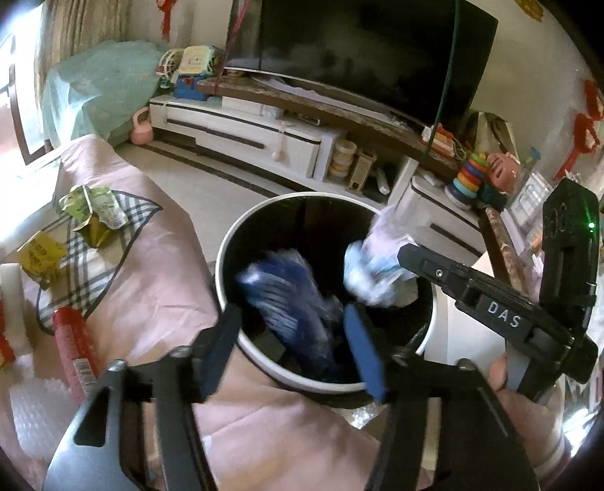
Between the white TV cabinet at pixel column 242, row 132 and the spot at pixel column 142, row 285, how far is it, in inches?
Around 39.4 inches.
Let me check the distance from the spot at pixel column 351, row 163 to the pink cover at pixel column 159, row 287. Give it in inches.
About 37.8 inches.
Tell me by how much the spot at pixel column 379, row 135 is farther from the camera than the pink cover at pixel column 159, row 287. Give it in inches.
23.3 inches, approximately.
Which one is more in the foreground, the green wrapper at pixel column 91, row 208 or the white TV cabinet at pixel column 242, row 132?
Pretty sure it's the green wrapper.
For this image, determine the depth of the spot at pixel column 380, row 91. Give it in inches.
That's 30.6 inches.
Length of the straight line joining the green wrapper at pixel column 91, row 208 and the spot at pixel column 379, row 135, in inches?
approx 35.1 inches
From where the camera sits, does the spot at pixel column 351, row 163 lie nearer than the spot at pixel column 476, row 328? True or false?
false
